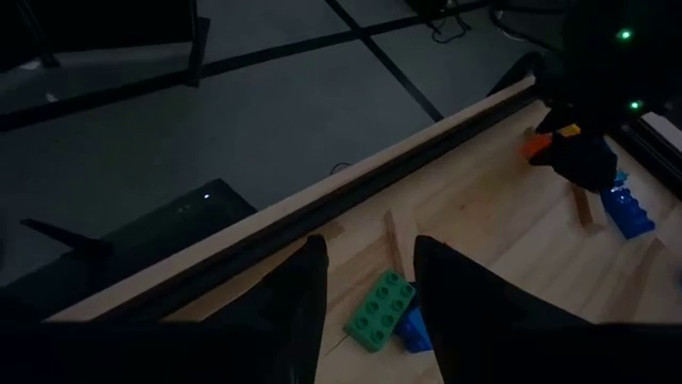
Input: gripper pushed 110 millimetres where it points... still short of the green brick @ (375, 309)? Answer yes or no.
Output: Yes.
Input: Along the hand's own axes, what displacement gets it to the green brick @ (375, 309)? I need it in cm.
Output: right: 1.6, down: 13.0, forward: 13.8
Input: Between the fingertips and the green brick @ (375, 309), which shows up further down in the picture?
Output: The green brick @ (375, 309).
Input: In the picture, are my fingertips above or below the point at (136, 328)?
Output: Above.
